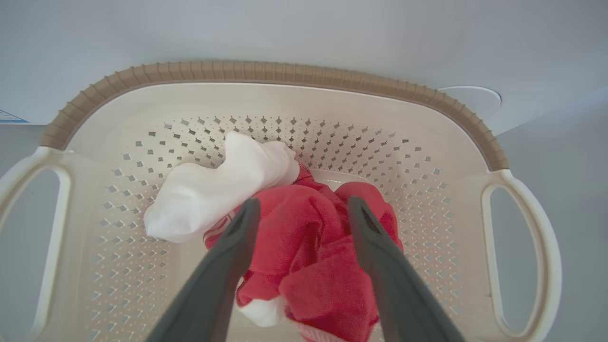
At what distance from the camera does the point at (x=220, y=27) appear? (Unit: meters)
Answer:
0.150 meters.
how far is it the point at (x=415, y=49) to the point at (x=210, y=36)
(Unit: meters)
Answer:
0.153 meters.
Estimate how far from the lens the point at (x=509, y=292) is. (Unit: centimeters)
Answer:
33.0 centimeters.
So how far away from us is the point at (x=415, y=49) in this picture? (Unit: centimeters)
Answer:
17.8 centimeters.
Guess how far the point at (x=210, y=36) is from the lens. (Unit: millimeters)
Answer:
155 millimeters.
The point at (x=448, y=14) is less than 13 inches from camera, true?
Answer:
Yes.
